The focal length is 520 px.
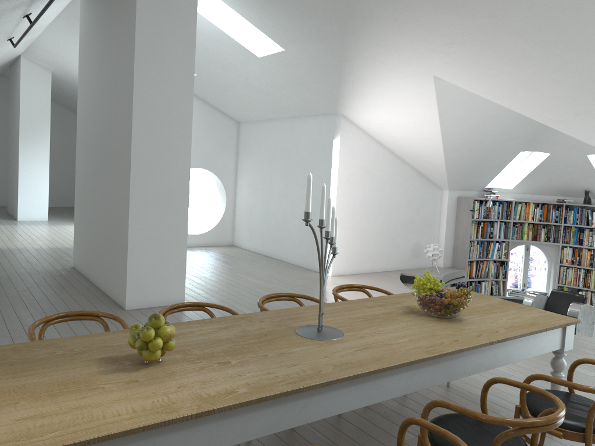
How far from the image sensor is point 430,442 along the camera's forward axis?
237cm

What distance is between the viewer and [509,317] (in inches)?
132

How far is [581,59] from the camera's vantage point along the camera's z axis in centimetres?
468

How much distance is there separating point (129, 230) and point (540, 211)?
7715mm

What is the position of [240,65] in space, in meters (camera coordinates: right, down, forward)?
(-0.87, -2.18, 7.94)

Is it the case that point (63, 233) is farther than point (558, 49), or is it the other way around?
point (63, 233)

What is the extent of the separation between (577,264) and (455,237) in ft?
7.44

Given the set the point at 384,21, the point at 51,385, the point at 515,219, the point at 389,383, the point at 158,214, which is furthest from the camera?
the point at 515,219

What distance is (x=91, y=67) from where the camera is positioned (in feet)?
23.3

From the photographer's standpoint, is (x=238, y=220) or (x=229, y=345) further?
(x=238, y=220)

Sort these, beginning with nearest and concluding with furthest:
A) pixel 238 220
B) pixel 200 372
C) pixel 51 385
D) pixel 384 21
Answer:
1. pixel 51 385
2. pixel 200 372
3. pixel 384 21
4. pixel 238 220

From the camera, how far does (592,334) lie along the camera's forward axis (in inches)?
310

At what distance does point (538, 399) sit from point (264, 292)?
14.7 ft

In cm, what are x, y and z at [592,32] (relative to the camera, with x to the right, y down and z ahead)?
(246, -146, 430)

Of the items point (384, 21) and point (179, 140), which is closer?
point (384, 21)

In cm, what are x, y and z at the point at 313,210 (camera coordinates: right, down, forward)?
(27, 5, 876)

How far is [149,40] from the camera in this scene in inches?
223

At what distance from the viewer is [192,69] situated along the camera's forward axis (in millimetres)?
5985

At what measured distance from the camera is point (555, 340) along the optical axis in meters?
3.32

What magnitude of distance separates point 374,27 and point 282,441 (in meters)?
4.19

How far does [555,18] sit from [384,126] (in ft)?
12.3

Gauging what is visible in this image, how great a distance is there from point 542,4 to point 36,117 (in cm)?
1239

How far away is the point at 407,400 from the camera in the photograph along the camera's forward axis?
152 inches
